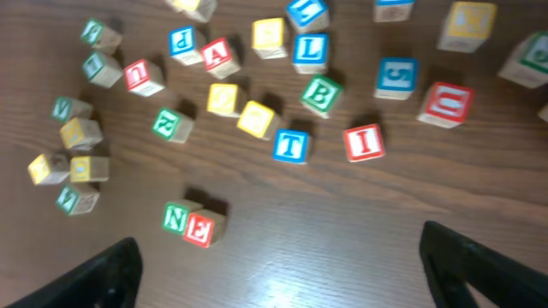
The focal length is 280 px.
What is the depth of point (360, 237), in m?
0.273
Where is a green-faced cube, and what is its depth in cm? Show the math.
Pixel: (322, 94)
Edges: (312, 111), (331, 81)
Size in pixels = √((331 − 312)² + (111 − 81)²) = 36 px
Actual size ≈ 3.3 cm
Depth = focal length × actual size / size in pixels = 280 × 3.3 / 36 = 25.7 cm
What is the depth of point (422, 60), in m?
0.268
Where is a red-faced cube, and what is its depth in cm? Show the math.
Pixel: (364, 142)
Edges: (346, 146), (382, 139)
Size in pixels = √((382 − 346)² + (146 − 139)²) = 37 px
Actual size ≈ 3.2 cm
Depth = focal length × actual size / size in pixels = 280 × 3.2 / 37 = 24.2 cm
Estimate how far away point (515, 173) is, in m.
0.240
